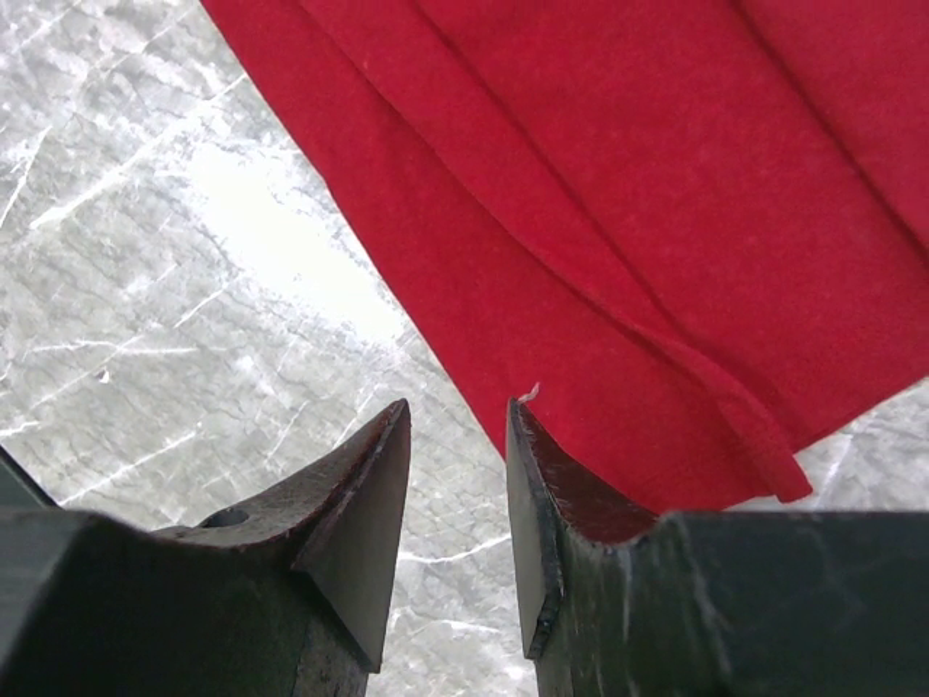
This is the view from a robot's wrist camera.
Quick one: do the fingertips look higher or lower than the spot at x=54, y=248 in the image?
Lower.

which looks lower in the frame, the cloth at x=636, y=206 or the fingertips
The fingertips.

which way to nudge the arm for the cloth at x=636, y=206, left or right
Right.

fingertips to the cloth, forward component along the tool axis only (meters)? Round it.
0.10 m.

